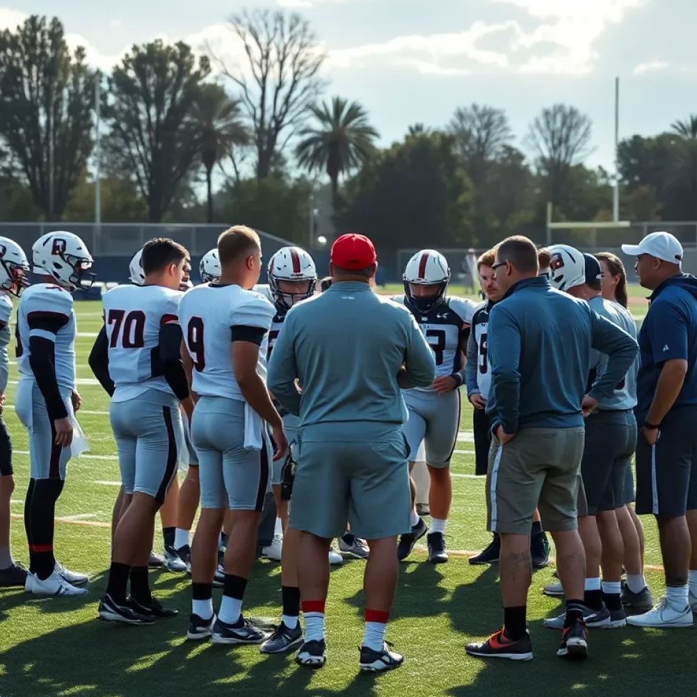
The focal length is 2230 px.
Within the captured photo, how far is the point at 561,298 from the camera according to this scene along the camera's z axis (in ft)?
34.5

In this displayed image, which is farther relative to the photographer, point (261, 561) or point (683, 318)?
point (261, 561)

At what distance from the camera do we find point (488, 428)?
15.3m

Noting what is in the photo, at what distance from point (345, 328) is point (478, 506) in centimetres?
797

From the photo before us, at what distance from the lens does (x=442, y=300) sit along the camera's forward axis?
50.5 ft

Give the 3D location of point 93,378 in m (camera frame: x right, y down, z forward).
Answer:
(-3.90, 0.45, 34.10)

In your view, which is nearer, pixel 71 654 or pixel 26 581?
pixel 71 654

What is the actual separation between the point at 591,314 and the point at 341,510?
1601 mm

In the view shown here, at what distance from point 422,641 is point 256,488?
1134 mm

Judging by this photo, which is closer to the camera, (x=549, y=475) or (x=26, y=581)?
(x=549, y=475)

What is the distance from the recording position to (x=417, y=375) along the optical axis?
33.8ft

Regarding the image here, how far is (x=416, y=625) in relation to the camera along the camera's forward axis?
11741mm

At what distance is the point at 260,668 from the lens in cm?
1041

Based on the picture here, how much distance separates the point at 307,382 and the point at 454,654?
1.57m

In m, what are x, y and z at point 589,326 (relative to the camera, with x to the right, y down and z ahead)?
(1.15, -0.10, 10.66)

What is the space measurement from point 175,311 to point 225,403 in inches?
41.0

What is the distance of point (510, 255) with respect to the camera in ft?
34.9

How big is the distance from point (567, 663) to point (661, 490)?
5.19ft

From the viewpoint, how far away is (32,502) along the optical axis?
42.6ft

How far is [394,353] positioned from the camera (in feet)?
33.1

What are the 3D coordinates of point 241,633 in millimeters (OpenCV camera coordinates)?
(-534, 1415, 11070)
